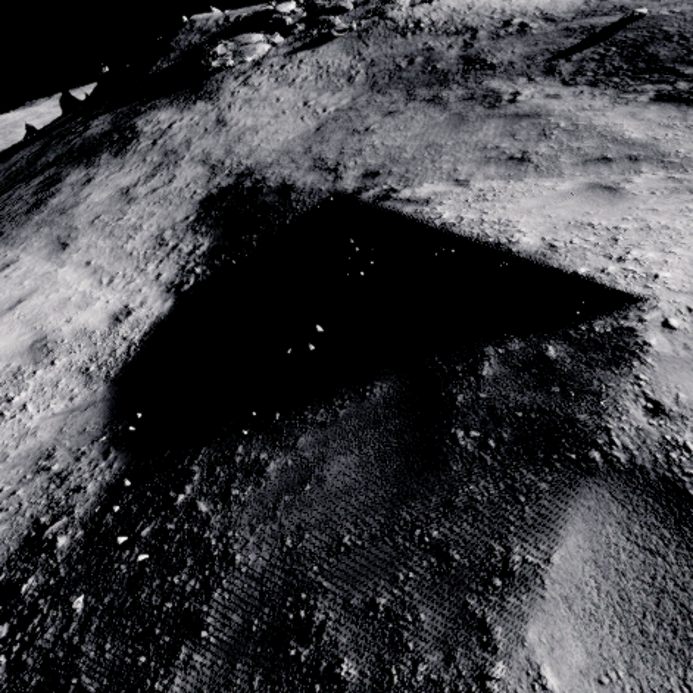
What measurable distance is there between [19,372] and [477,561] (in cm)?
703

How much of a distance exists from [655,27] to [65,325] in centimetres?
1488

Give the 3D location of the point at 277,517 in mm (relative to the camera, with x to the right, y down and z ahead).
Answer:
(-398, 1022, 2833)

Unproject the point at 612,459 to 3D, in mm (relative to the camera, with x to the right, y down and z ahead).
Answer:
(1209, 513, 2022)

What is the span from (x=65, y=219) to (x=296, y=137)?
19.6 feet

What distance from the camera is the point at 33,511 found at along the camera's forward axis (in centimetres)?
428

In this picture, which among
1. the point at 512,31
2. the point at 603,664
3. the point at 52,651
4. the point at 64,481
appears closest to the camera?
the point at 603,664

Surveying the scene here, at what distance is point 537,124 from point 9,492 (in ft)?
30.6

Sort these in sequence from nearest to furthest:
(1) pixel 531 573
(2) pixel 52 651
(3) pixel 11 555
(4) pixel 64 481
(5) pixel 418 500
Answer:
1. (1) pixel 531 573
2. (5) pixel 418 500
3. (2) pixel 52 651
4. (3) pixel 11 555
5. (4) pixel 64 481

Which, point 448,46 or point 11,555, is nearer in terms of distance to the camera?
point 11,555

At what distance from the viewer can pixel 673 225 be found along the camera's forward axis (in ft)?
12.7

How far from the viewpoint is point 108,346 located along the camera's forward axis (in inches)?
286

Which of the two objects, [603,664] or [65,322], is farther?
[65,322]

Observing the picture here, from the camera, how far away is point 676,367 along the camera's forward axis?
232 centimetres

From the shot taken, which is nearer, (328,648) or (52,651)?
(328,648)

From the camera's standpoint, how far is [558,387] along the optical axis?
2.57 metres

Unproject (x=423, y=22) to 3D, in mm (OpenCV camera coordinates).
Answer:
(2978, -12193, 17843)

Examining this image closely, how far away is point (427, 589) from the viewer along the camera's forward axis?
194cm

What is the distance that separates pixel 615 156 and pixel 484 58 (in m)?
9.13

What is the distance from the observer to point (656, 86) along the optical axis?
855 centimetres

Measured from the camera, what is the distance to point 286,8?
2251 centimetres

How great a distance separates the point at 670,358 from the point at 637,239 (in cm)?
180

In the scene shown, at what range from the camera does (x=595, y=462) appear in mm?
2045
